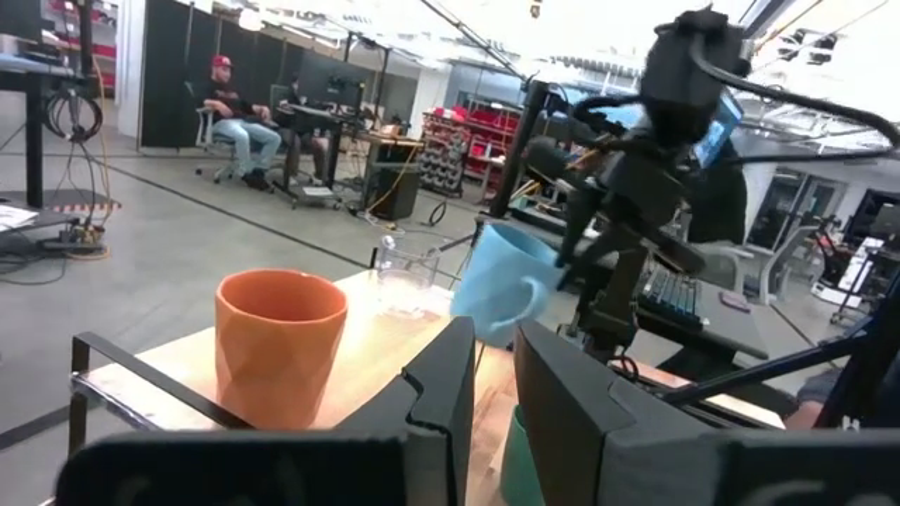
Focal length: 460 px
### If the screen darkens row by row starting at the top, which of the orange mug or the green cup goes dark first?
The orange mug.

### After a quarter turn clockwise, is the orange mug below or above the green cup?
Above.

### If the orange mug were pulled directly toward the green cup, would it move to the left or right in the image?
Right.

